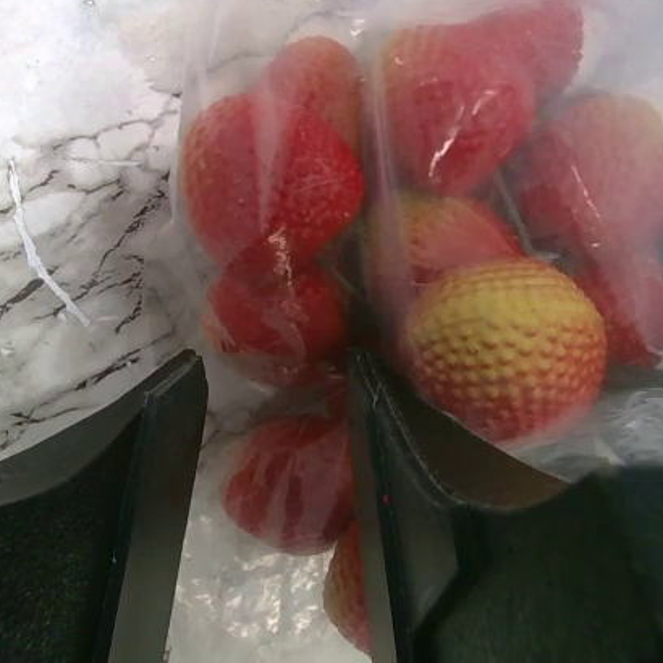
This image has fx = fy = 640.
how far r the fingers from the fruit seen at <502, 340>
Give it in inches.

2.1 inches

